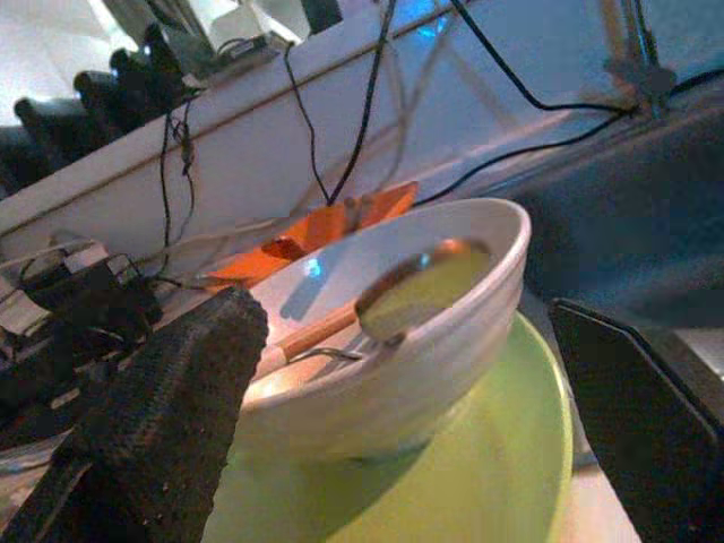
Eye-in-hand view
The camera depth at the metal spoon at pixel <424, 287> is 20.7 centimetres.
The distance from the camera to the point at <184, 62> comes out to 60.5 centimetres.
Checking the point at <522, 484> against the point at <158, 306>, the one with less depth is the point at <522, 484>.
Looking through the camera, the point at <376, 380> is about 11.0 centimetres away.
Out of the point at <249, 63> and the point at <496, 201>, closest to the camera is the point at <496, 201>.
